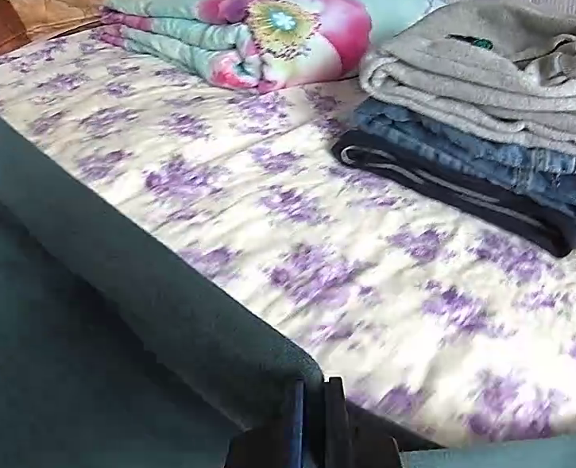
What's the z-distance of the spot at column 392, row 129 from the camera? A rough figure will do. ~45 centimeters.
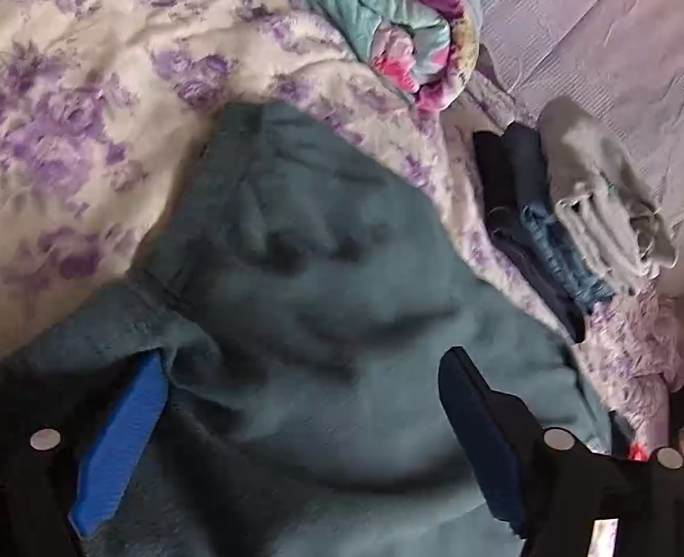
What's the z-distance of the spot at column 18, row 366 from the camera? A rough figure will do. ~8 centimeters.
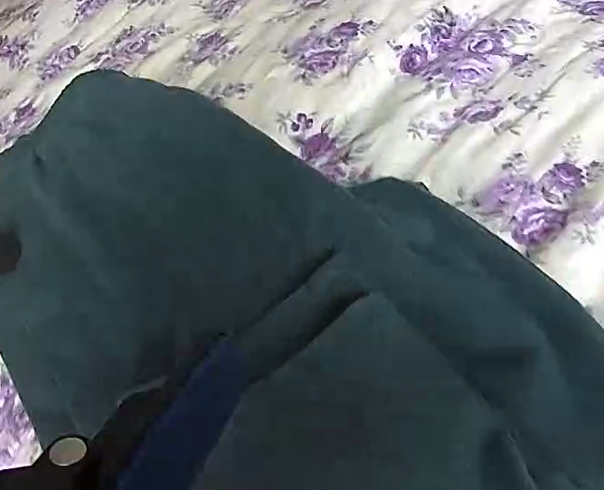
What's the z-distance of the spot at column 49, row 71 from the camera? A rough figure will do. ~42 centimeters.
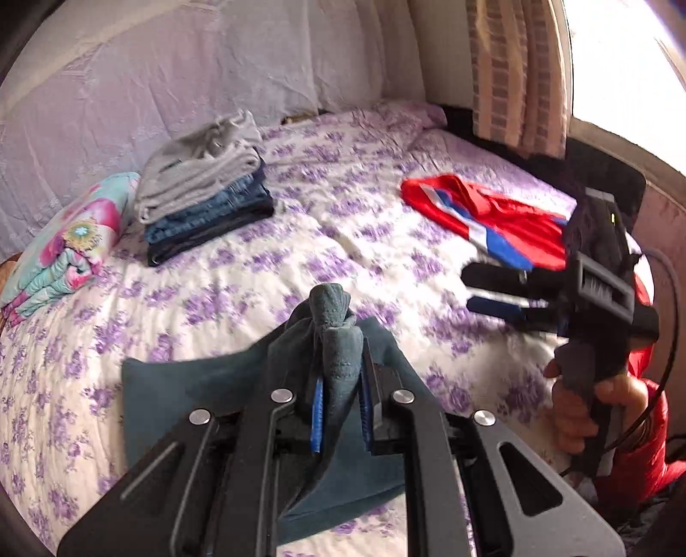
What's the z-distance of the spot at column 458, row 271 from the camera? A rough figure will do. ~29 centimeters.
